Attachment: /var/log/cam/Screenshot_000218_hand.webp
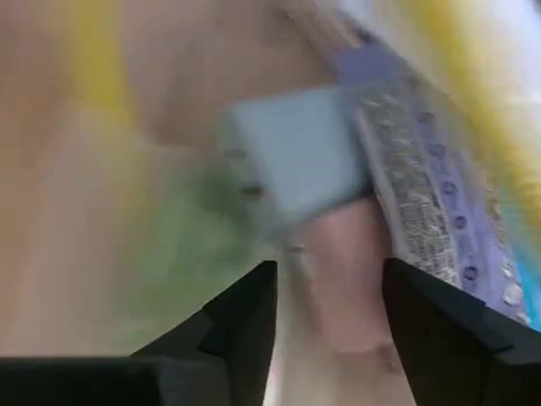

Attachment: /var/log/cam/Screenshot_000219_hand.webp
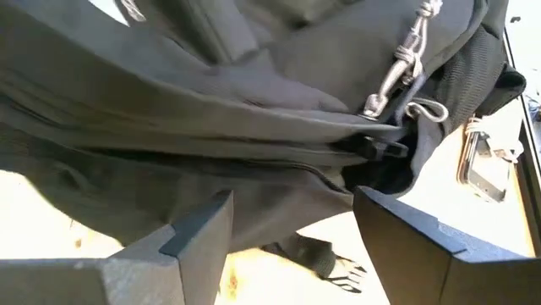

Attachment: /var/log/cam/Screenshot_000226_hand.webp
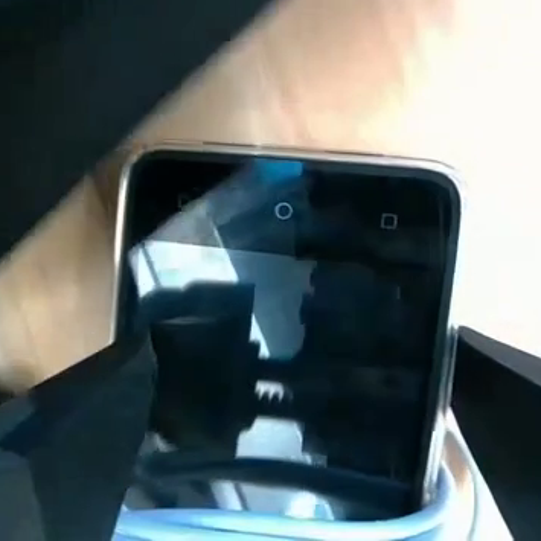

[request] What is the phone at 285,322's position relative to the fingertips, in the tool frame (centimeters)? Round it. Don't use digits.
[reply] zero centimetres to the left / one centimetre up / zero centimetres back
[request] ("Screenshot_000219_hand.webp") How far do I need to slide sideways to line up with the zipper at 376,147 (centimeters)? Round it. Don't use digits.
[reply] five centimetres to the right
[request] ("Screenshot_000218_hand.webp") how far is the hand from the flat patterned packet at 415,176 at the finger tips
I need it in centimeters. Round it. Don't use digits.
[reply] four centimetres
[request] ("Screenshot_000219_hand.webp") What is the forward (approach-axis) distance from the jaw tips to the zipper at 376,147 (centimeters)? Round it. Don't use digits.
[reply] six centimetres
